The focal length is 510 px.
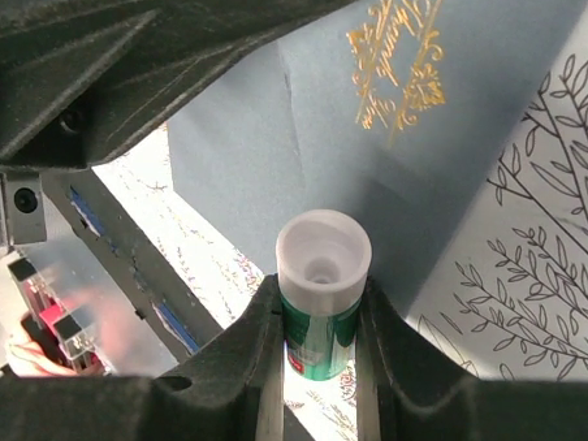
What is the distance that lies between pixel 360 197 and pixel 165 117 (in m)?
0.052

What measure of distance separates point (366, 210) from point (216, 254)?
0.341ft

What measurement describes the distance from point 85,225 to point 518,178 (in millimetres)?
336

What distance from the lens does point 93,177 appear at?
0.296 m

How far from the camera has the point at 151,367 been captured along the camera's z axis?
18.84 inches

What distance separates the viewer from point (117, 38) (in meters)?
0.087

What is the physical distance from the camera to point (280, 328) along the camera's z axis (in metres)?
0.103

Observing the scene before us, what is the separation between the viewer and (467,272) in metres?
0.118

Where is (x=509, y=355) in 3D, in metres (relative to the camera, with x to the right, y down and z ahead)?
(0.053, 0.033, 0.122)

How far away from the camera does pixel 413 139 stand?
10.9cm

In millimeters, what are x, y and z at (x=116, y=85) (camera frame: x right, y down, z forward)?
(-39, -30, 115)

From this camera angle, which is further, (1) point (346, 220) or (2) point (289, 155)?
(2) point (289, 155)

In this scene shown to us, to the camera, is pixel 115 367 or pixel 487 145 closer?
pixel 487 145

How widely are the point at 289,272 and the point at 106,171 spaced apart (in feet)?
0.651

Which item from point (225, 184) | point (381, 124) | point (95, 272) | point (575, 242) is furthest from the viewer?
point (95, 272)

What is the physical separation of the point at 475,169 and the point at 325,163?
45mm

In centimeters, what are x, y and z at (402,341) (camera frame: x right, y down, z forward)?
(2.0, 2.2, 9.3)

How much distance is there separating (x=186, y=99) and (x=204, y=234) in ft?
0.374

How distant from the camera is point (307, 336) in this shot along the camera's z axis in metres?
0.099

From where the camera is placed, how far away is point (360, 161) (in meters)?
0.125

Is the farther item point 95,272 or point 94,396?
point 95,272

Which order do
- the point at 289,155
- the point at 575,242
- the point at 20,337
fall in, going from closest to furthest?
the point at 575,242, the point at 289,155, the point at 20,337

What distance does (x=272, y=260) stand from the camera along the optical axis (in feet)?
0.612
